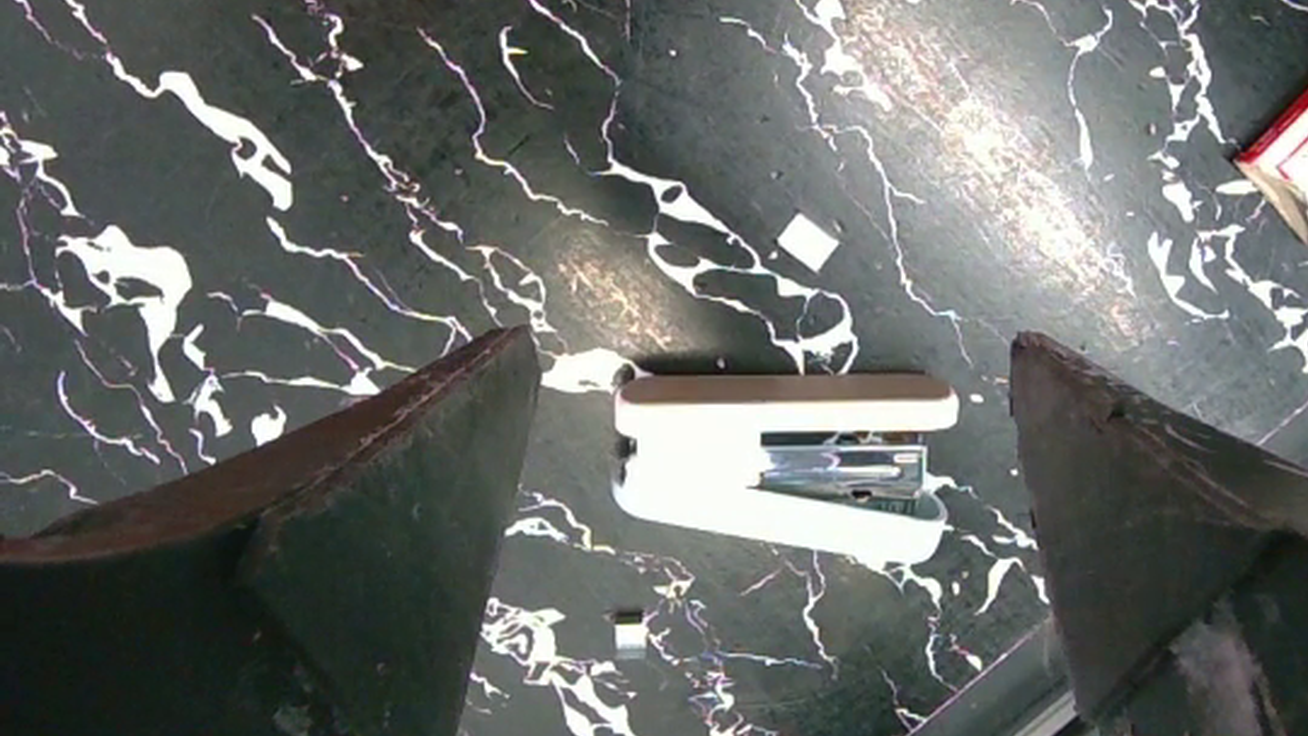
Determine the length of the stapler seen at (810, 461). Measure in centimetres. approx. 9.5 centimetres
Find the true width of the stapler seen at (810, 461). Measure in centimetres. approx. 5.1 centimetres
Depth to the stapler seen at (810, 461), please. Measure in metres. approx. 0.290 metres
